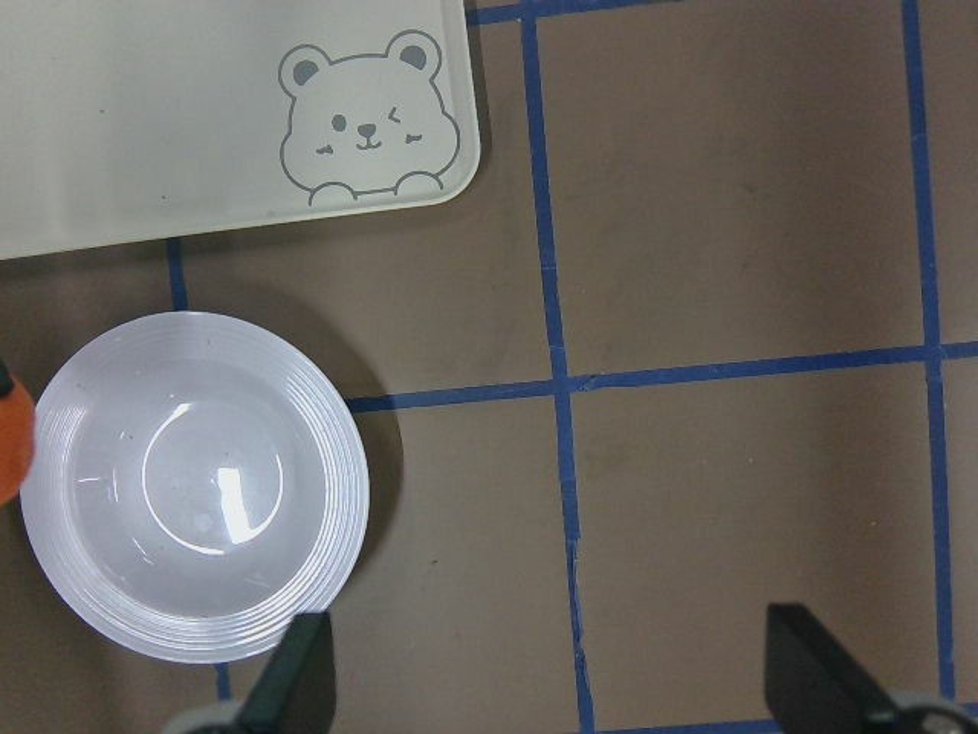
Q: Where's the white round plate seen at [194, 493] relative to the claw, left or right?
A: Left
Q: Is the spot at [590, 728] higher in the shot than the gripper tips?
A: No
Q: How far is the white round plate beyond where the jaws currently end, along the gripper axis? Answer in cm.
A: Around 31.3 centimeters
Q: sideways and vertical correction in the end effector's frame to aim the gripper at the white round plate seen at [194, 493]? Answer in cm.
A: Left by 21.3 centimeters, then down by 6.2 centimeters
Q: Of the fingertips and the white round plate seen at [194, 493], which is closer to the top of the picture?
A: The white round plate seen at [194, 493]
